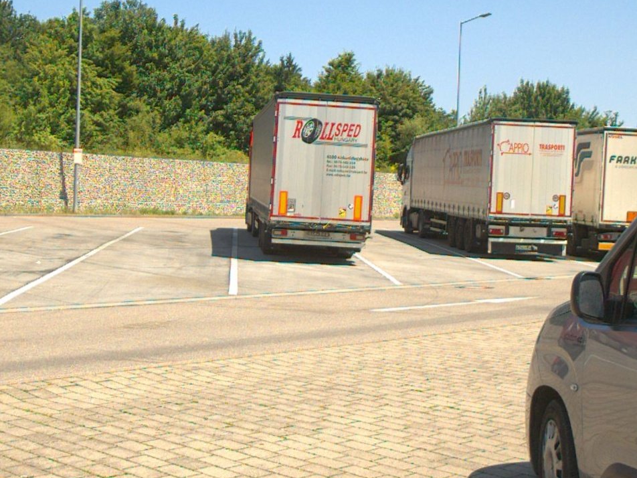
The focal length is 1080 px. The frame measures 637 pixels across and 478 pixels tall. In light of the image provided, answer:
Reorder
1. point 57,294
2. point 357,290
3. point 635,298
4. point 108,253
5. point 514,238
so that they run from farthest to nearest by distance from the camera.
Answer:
point 514,238 > point 108,253 > point 357,290 > point 57,294 > point 635,298

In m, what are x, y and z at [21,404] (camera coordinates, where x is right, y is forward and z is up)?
(-2.03, 7.29, -1.08)

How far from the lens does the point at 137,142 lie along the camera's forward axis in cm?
5222

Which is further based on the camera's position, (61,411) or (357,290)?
(357,290)

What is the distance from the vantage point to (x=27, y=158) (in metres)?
46.4

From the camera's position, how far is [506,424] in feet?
24.4

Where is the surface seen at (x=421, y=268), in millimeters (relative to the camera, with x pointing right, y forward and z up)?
(2547, 27033, -697)

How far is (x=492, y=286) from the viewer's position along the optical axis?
72.7ft

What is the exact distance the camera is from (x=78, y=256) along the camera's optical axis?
24983mm

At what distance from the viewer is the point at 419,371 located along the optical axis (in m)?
9.50

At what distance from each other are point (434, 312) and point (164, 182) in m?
37.4

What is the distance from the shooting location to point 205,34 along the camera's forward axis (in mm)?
61498

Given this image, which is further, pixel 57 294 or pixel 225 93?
pixel 225 93

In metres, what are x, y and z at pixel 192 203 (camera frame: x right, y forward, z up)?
(-6.27, 53.37, 1.66)

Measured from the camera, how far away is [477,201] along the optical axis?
3381cm

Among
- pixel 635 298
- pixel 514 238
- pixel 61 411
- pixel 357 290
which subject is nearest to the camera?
pixel 635 298

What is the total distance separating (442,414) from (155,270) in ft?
51.0

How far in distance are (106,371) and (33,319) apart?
5.81 meters

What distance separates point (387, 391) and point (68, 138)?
45.1 meters

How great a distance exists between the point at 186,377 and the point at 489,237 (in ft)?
81.4

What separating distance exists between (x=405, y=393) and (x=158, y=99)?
162ft

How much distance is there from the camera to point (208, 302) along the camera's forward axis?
17522mm

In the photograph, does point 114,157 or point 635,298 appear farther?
point 114,157
